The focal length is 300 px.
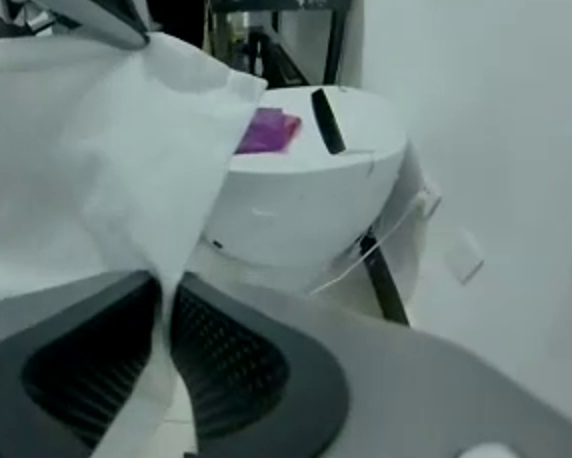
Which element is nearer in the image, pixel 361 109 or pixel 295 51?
pixel 361 109

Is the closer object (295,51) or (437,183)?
(437,183)

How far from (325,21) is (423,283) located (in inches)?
38.40

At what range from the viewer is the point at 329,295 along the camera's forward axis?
1.087 m

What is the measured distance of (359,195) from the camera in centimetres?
80.1

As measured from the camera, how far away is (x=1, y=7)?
106mm

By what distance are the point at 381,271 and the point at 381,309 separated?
12.2 centimetres

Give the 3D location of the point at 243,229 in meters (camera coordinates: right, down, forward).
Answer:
(-0.122, 0.002, 0.911)

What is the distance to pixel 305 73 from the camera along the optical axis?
4.469 feet

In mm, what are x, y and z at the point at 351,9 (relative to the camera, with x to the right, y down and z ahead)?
(287, -731, 932)

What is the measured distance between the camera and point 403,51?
0.781 meters

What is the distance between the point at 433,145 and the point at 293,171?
1.214ft

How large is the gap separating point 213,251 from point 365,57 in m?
0.846

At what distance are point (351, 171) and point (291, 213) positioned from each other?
0.187m

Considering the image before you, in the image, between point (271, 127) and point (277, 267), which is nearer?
point (271, 127)

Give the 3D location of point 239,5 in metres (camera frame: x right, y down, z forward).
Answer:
(-0.102, -0.699, 0.796)

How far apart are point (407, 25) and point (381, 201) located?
47.2 centimetres

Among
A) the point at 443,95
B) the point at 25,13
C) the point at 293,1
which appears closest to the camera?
the point at 25,13

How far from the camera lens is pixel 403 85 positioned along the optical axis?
82.6 centimetres

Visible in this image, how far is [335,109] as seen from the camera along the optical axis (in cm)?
82.6

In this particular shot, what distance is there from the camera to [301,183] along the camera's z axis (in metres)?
0.733

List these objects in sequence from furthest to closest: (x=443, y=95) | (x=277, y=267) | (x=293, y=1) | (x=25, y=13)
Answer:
(x=277, y=267) → (x=293, y=1) → (x=443, y=95) → (x=25, y=13)

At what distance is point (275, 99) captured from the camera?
0.871m
